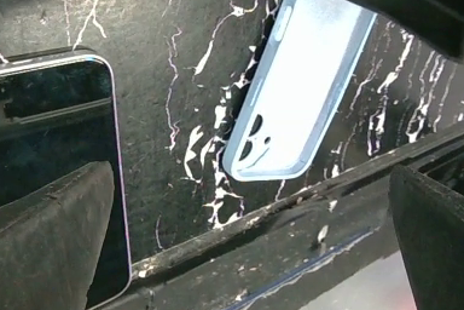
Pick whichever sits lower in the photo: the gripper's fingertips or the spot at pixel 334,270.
The spot at pixel 334,270.
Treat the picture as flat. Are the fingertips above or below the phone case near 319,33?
Below.
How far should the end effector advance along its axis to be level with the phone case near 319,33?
14.5cm.
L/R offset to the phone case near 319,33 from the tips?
Right: 4.1cm.
